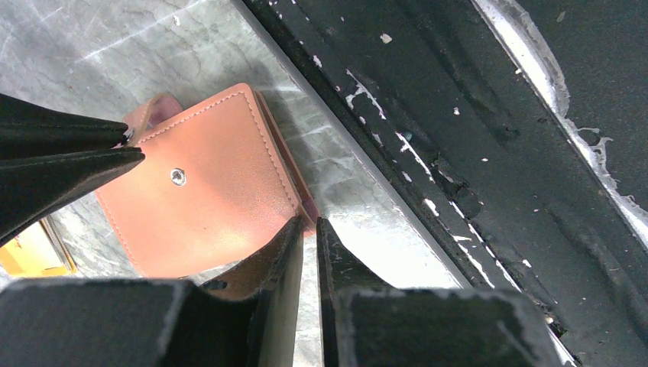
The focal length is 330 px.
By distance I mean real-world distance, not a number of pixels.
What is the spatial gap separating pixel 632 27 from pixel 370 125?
3.71 inches

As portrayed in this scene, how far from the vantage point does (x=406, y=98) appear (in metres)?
0.139

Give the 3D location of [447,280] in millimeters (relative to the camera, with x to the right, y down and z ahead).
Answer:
(62, 47, 163)

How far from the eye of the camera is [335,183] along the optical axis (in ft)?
0.523

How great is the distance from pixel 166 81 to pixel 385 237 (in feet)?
0.436

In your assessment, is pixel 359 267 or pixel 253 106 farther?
pixel 253 106

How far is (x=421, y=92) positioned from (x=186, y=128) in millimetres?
104

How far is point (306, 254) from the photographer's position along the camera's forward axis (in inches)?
6.96

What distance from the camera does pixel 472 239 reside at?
152 mm

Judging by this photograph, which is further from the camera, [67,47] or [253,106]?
[67,47]

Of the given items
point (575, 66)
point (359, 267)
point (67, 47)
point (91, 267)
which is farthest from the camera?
point (91, 267)

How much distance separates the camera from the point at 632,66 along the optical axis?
113 millimetres

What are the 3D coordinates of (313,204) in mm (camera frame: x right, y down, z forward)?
(-5, 9, 162)

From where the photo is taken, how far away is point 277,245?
10.4 cm

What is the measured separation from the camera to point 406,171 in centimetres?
14.9

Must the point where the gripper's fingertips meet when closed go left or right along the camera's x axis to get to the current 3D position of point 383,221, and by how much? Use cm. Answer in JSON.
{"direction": "right", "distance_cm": 3.5}

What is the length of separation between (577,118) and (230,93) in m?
0.137

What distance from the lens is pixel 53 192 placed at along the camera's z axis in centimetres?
9.8

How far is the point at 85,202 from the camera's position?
20.1 cm

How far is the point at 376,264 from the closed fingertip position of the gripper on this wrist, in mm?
45

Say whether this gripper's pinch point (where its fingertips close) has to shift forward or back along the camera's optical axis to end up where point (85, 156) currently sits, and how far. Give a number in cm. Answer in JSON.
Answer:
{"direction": "back", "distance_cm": 3.6}

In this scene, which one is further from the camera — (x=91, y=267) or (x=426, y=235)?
(x=91, y=267)

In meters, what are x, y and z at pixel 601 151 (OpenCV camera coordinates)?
(0.106, -0.013, 0.124)

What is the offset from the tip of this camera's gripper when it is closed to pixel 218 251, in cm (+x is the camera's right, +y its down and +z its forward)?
(-4.6, 1.5, 1.5)

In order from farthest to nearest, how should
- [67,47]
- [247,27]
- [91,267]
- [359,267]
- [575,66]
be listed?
[91,267], [67,47], [247,27], [575,66], [359,267]

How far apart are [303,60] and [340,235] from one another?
0.085m

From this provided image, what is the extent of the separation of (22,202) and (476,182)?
159mm
